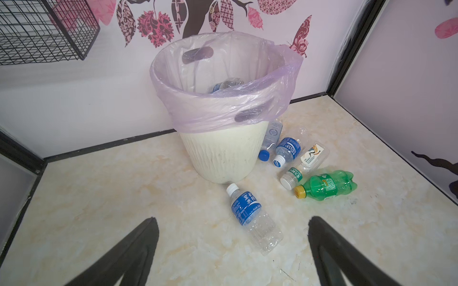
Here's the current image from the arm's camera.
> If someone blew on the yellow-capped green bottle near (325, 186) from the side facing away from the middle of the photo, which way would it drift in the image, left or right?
left
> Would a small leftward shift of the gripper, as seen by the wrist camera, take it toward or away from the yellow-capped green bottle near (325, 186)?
away from
